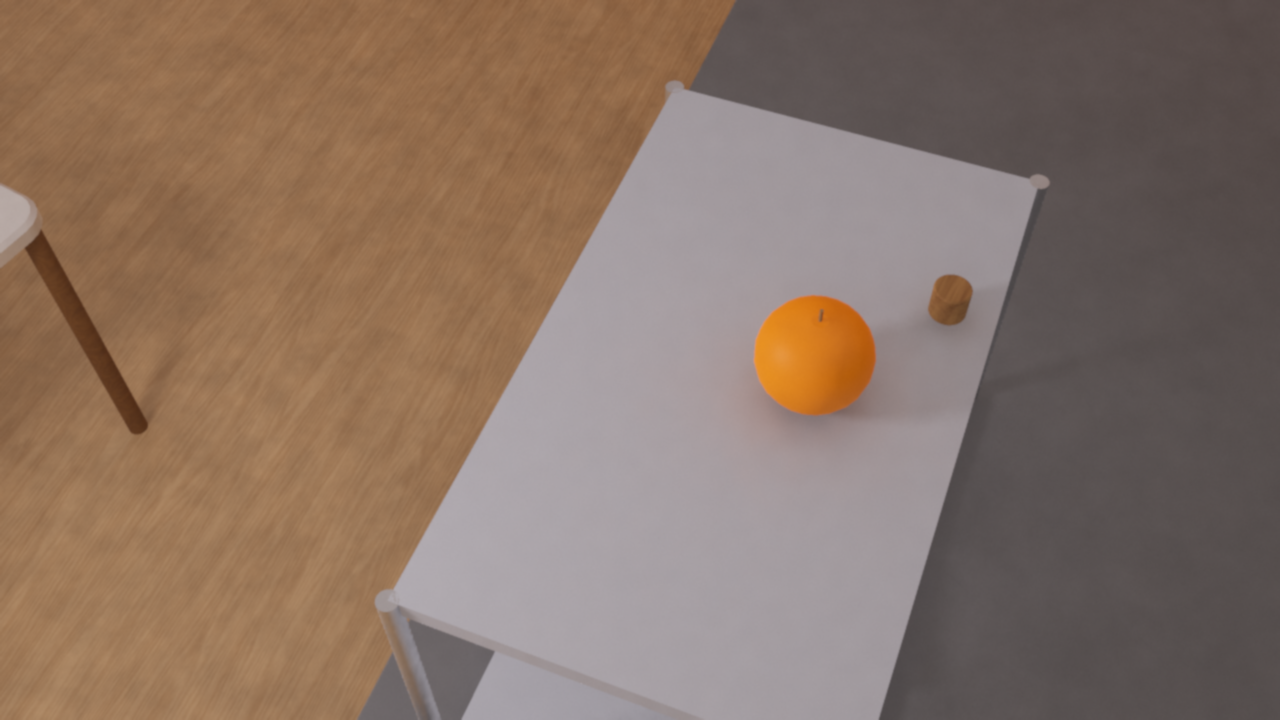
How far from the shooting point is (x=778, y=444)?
2.803ft

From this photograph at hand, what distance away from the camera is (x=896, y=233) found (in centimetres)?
96.3

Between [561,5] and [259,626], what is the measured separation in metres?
1.350

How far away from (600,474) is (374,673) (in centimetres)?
100.9

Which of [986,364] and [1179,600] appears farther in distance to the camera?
[986,364]

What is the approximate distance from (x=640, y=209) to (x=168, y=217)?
1487mm

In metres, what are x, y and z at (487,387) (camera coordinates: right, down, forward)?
(-0.232, 0.042, 2.011)

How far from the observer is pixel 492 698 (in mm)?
1026

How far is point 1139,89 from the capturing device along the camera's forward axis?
4.780 feet

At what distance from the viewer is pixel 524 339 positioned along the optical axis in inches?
81.32

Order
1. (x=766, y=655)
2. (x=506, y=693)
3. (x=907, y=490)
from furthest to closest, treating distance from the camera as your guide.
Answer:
(x=506, y=693), (x=907, y=490), (x=766, y=655)

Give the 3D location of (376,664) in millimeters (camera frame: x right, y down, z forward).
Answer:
(-348, 402, 1743)

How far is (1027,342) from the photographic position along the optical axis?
124.9 cm

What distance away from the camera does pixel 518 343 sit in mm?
2061

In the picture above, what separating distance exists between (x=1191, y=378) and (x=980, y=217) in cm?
38.1

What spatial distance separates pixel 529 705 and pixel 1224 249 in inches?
32.34

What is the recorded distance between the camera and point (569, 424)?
0.865 meters

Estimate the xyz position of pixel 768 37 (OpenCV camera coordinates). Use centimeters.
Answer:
(14.7, -37.0, 151.5)

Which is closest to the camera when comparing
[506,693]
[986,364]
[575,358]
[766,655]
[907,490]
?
[766,655]

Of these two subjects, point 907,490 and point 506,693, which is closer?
point 907,490

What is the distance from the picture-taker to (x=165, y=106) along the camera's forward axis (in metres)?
2.393

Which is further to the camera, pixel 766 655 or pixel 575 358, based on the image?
pixel 575 358

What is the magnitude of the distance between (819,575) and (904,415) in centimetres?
13.4
